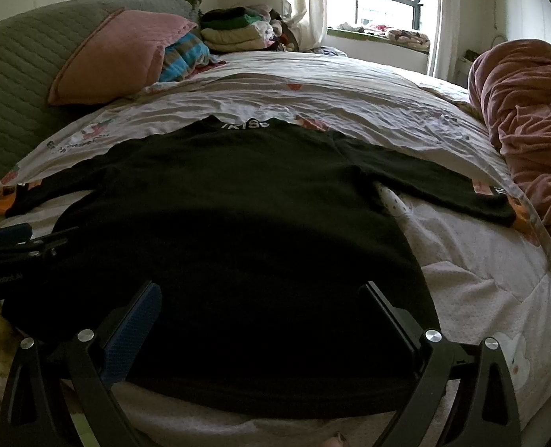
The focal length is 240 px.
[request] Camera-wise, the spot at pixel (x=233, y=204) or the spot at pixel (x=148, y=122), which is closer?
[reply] the spot at pixel (x=233, y=204)
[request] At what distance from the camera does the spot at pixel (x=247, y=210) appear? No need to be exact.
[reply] 0.25 m
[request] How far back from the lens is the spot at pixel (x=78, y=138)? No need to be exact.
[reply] 0.49 m
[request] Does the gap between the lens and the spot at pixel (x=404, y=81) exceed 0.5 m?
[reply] yes
